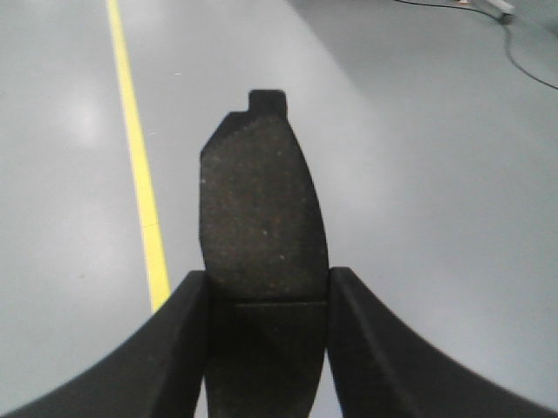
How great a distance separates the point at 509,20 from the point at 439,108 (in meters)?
0.836

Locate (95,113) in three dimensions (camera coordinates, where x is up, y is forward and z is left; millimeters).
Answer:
(331, 1868, 752)

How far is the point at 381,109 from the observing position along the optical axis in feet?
5.873

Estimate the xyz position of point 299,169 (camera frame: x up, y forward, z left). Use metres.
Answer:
(0.006, 0.118, -0.008)

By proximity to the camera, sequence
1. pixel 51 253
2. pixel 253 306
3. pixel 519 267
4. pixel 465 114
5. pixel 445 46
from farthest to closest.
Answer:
pixel 445 46
pixel 465 114
pixel 51 253
pixel 519 267
pixel 253 306

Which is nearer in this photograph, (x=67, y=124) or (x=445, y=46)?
(x=67, y=124)

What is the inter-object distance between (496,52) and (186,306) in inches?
90.23

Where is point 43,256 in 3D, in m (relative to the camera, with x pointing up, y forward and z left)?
(-0.209, 1.365, 0.713)

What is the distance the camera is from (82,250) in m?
1.374

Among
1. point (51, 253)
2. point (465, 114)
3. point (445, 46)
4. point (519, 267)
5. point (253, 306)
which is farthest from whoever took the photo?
point (445, 46)

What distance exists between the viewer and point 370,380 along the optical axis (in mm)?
82

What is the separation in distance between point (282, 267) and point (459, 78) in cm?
202.7

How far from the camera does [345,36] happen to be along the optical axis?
7.266 feet

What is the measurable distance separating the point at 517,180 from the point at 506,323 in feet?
1.824

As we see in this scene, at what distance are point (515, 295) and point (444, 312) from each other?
0.209 meters

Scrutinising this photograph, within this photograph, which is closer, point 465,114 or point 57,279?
point 57,279

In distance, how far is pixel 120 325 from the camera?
119.3 cm

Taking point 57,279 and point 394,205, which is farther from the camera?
point 394,205

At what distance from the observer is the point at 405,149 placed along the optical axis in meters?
1.614

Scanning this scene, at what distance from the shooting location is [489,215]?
138.2cm

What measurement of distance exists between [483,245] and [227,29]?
1698 millimetres

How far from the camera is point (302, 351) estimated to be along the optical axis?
0.119m

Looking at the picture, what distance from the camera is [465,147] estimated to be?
5.255 feet
